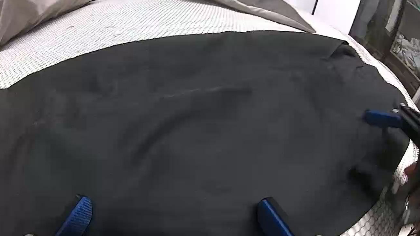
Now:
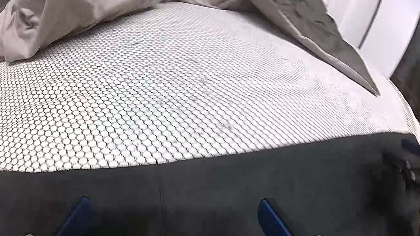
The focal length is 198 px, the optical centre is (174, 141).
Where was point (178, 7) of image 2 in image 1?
out of view
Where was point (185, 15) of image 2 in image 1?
[115, 3]
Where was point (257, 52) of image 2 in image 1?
[172, 14]
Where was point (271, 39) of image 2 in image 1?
[192, 5]
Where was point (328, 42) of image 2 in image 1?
out of view
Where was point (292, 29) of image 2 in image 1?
out of view
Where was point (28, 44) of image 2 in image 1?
out of view
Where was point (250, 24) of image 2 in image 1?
out of view
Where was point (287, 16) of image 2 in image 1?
out of view
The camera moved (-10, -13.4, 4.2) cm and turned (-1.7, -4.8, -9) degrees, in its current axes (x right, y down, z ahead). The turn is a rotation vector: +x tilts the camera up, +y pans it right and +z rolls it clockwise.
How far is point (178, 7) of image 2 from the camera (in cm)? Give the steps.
Match in image 1: out of view, so can't triangulate
Estimated depth ≈ 47.6 cm
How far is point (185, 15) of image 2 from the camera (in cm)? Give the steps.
Match in image 1: (115, 3)
Lens distortion: too large to triangulate
Estimated depth ≈ 43.8 cm
